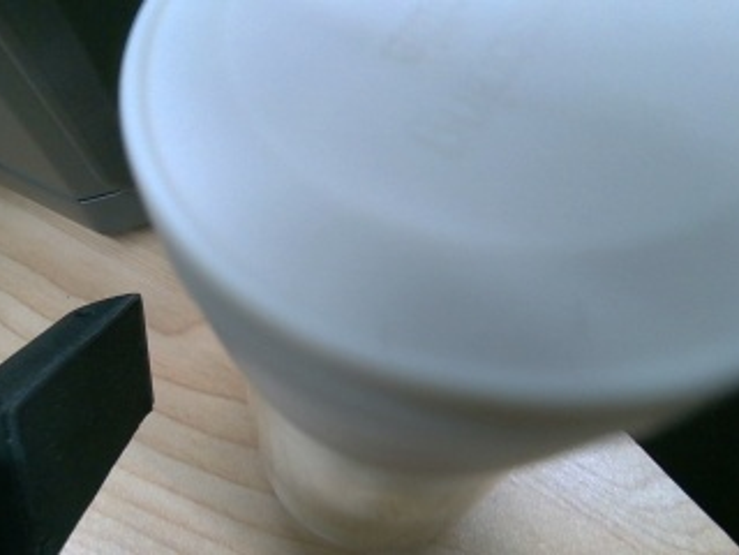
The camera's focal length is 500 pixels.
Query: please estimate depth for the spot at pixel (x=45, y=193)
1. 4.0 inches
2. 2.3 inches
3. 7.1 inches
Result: 3.
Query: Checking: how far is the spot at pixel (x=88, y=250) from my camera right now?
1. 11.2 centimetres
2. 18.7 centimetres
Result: 2.
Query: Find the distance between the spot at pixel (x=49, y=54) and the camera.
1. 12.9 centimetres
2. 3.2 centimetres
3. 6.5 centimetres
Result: 1.
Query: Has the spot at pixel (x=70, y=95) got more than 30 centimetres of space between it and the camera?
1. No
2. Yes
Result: 1.
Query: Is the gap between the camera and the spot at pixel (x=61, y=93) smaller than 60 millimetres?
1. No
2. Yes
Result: 1.
